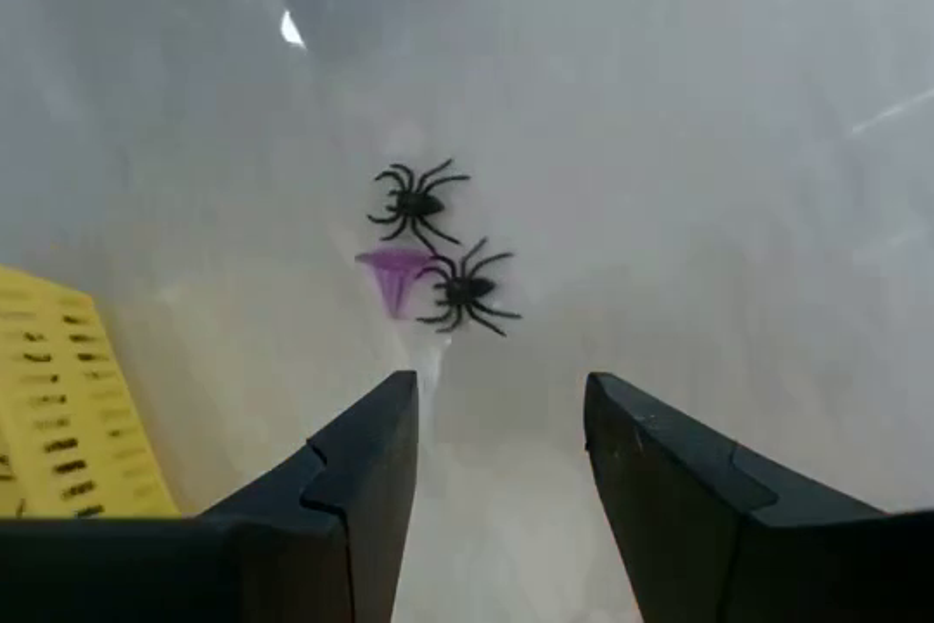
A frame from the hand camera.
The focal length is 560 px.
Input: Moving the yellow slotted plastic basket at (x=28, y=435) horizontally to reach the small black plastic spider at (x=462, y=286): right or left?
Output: right
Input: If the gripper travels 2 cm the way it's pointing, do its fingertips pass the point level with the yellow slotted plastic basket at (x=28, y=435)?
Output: No.
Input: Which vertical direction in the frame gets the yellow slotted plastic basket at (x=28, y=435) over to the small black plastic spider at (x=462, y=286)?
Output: up
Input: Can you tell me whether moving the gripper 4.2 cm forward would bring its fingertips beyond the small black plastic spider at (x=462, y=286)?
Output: No.
